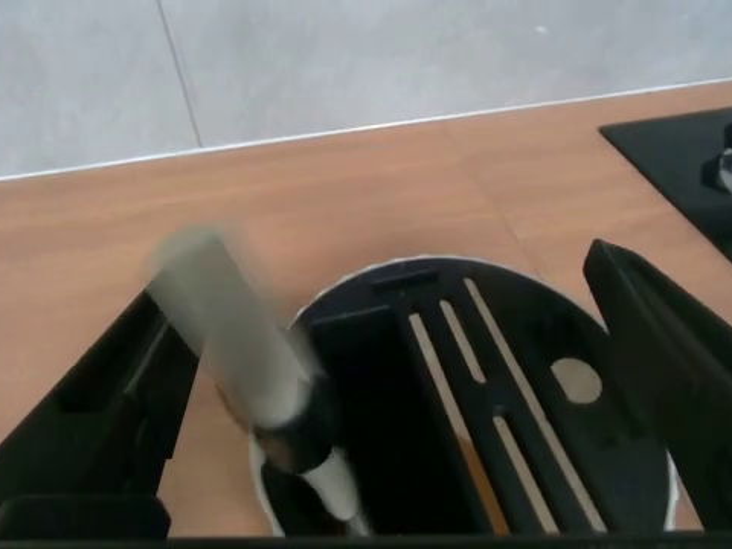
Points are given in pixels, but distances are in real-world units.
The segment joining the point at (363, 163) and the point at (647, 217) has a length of 30.2 cm.
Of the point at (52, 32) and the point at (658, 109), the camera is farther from the point at (658, 109).
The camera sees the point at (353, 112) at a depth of 60.8 cm.
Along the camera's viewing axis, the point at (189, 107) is 55.3 cm out.
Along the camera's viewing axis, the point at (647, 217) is 49.9 cm out.
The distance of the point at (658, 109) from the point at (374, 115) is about 37.8 cm.
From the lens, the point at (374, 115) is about 61.8 cm away.
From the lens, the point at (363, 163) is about 55.8 cm away.
